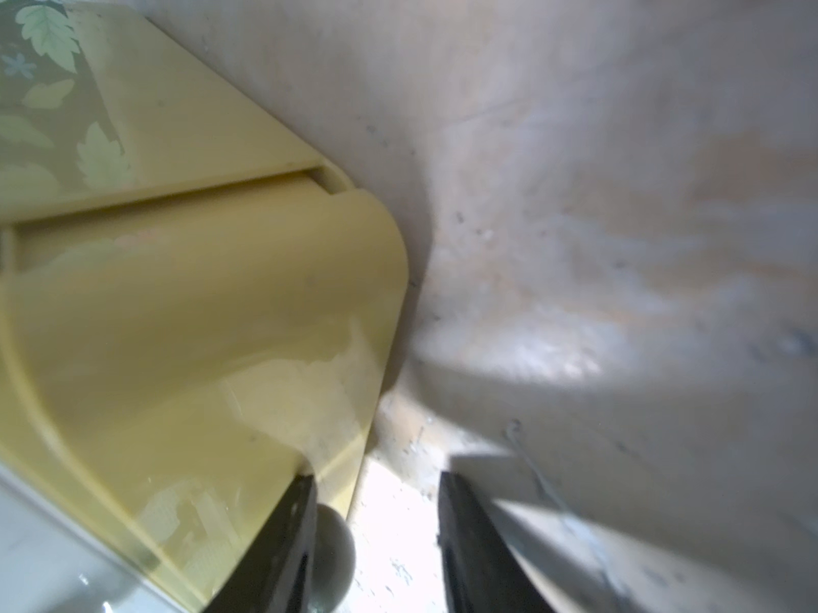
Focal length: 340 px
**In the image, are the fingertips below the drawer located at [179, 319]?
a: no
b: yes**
b

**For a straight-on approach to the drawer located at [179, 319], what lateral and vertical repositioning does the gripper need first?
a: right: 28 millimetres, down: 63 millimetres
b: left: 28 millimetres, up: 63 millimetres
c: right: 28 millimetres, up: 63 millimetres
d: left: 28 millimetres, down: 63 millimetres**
b

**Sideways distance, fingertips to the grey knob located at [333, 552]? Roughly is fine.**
left: 10 millimetres

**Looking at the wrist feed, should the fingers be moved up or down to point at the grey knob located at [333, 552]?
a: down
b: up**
a

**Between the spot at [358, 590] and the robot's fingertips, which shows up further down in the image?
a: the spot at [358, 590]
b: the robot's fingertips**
a

